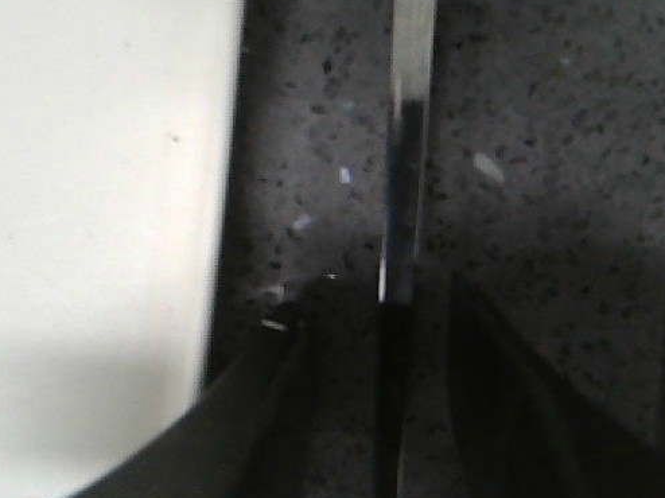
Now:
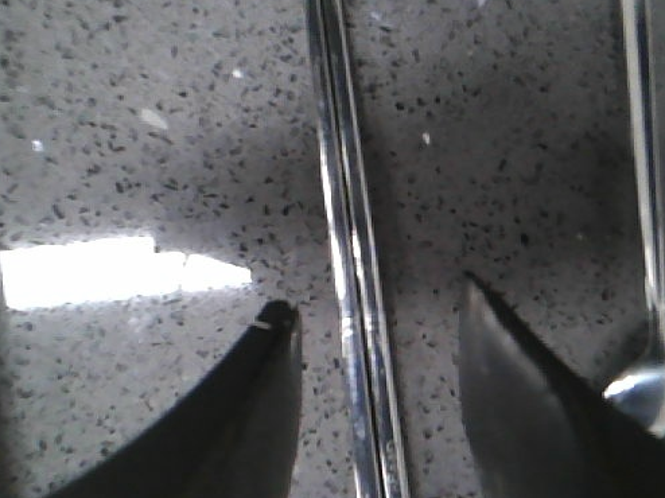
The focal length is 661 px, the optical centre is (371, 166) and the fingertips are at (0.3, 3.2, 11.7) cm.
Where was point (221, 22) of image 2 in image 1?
[595, 63]
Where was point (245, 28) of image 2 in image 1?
[622, 77]
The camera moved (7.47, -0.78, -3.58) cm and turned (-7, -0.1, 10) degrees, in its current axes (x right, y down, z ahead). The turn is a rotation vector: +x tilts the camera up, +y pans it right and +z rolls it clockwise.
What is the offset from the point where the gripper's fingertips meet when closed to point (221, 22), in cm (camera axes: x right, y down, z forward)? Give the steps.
Same point in image 1: (595, 63)
Lens distortion: small
Without the rotation = (595, 63) rotated by (7, 0.1, -10) degrees = (574, -61)
Parallax in x = 574 - 221 = 353 px
Pixels from centre = 574 - 371 = 203 px
Depth = (focal length · move right - pixels from centre · move ahead) / parallax = (661 · 7.47 - 203 · (-3.58)) / 353 = (4937.67 - (-726.74)) / 353 = 5664.41 / 353 = 16.0 cm
Right of the camera = (x - centre x) · depth / focal length = (221 - 371) · 16.0 / 661 = -3.6 cm
Down from the camera = (y - centre y) · depth / focal length = (22 - 166) · 16.0 / 661 = -3.5 cm
Offset = (right, down, depth) - fingertips = (-3.6, -3.5, 16.0) - (0.3, 3.2, 11.7) = (-3.9, -6.7, 4.3) cm
Between the fingers? no
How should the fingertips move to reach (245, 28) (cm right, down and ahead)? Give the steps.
Same point in image 1: (622, 77)
Lens distortion: small
Without the rotation = (622, 77) rotated by (7, 0.1, -10) degrees = (604, -51)
Parallax in x = 604 - 245 = 359 px
Pixels from centre = 604 - 371 = 233 px
Depth = (focal length · move right - pixels from centre · move ahead) / parallax = (661 · 7.47 - 233 · (-3.58)) / 359 = (4937.67 - (-834.14)) / 359 = 5771.81 / 359 = 16.1 cm
Right of the camera = (x - centre x) · depth / focal length = (245 - 371) · 16.1 / 661 = -3.1 cm
Down from the camera = (y - centre y) · depth / focal length = (28 - 166) · 16.1 / 661 = -3.4 cm
Offset = (right, down, depth) - fingertips = (-3.1, -3.4, 16.1) - (0.3, 3.2, 11.7) = (-3.4, -6.6, 4.4) cm
Between the fingers? no
